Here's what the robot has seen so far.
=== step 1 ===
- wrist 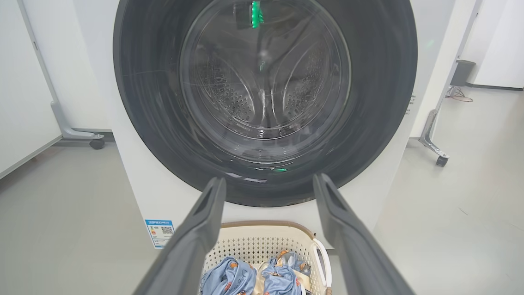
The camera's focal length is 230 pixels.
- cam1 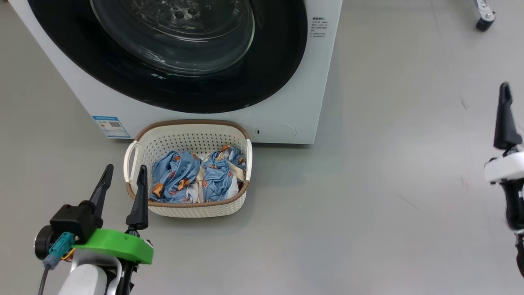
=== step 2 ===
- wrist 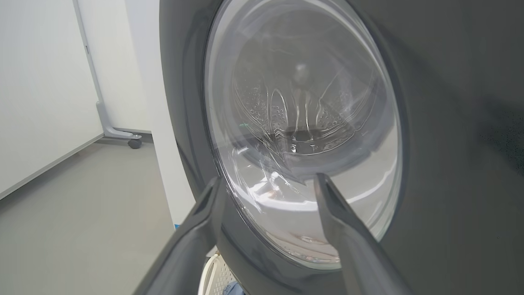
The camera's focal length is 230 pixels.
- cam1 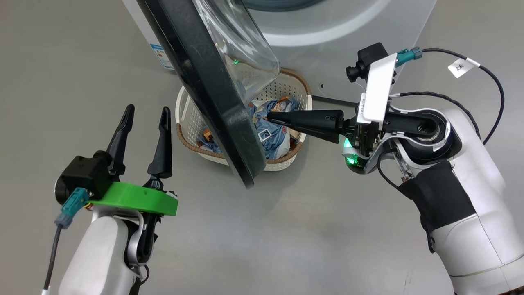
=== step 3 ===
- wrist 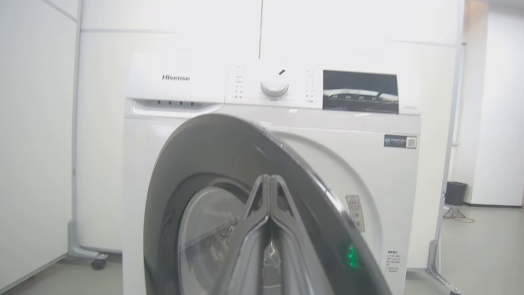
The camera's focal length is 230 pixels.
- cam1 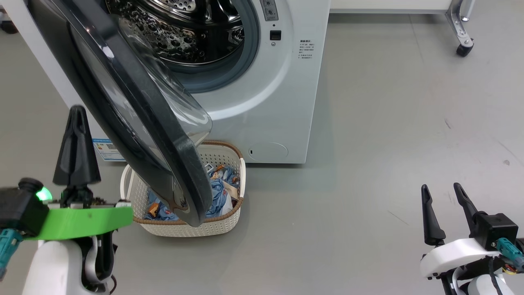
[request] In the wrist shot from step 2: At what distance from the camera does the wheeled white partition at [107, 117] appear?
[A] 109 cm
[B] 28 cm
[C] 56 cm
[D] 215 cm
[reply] [A]
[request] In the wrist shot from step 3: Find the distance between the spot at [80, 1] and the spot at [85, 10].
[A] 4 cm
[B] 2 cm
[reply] [A]
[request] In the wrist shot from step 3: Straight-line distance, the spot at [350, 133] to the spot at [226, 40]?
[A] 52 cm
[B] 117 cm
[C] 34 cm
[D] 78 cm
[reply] [D]
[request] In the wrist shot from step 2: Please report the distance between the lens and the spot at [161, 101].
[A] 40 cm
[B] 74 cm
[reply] [A]
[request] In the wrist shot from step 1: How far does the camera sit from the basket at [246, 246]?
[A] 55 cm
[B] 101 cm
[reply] [A]
